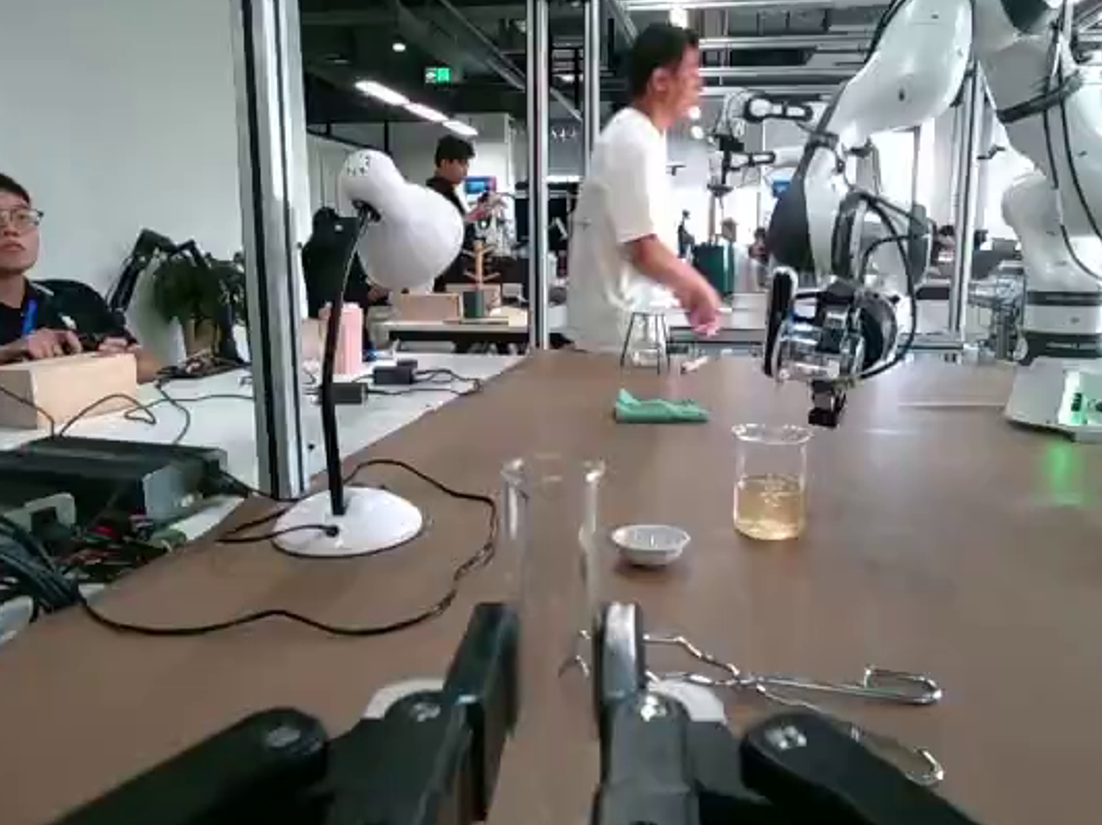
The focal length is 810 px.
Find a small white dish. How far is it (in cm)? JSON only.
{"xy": [644, 544], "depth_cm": 69.4}
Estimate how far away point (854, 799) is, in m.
0.090
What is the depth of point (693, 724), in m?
0.116
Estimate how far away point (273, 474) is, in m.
0.856
